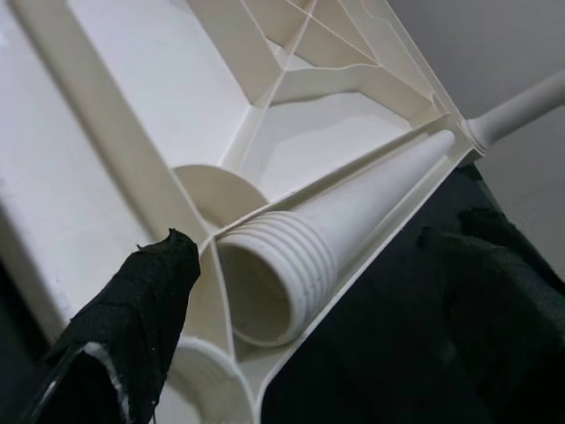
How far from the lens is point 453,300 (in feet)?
0.282

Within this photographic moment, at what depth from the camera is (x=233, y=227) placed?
0.411ft

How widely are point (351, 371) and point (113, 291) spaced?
0.475 feet

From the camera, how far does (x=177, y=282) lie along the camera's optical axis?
8.3 centimetres

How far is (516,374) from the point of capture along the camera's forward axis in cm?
6.4

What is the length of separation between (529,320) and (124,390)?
71mm

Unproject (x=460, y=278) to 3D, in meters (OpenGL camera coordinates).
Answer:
(0.041, -0.016, -0.083)

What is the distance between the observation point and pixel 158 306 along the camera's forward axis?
71 millimetres

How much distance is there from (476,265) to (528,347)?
0.020 metres

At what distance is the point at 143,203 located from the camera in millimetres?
128

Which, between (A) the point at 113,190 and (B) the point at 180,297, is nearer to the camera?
(B) the point at 180,297

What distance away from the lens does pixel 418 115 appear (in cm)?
38.4

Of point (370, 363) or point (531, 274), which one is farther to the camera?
point (370, 363)

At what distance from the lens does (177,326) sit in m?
0.084

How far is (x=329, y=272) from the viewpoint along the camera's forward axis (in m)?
0.135

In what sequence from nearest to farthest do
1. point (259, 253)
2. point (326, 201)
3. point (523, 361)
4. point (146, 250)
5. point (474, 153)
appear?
1. point (523, 361)
2. point (146, 250)
3. point (259, 253)
4. point (326, 201)
5. point (474, 153)

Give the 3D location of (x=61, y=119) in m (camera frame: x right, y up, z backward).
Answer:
(-0.081, 0.033, -0.129)

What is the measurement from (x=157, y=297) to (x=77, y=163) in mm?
80

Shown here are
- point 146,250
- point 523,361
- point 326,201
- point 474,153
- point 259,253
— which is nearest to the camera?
point 523,361

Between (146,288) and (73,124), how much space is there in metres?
0.094

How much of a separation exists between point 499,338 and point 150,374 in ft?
0.225

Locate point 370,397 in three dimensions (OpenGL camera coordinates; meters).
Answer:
(0.043, -0.093, -0.179)

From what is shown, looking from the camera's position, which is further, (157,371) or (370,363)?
(370,363)
